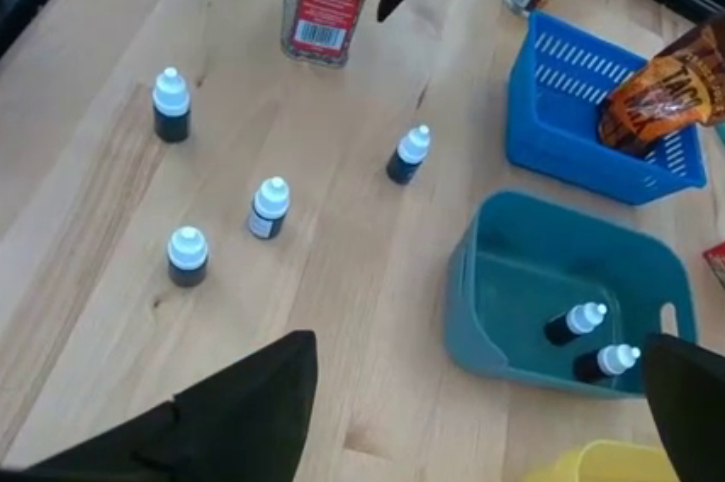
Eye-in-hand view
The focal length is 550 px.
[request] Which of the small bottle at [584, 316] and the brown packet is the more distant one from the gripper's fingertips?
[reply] brown packet
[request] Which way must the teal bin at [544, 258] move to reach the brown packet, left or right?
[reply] right
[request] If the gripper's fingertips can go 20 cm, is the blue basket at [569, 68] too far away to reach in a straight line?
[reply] yes
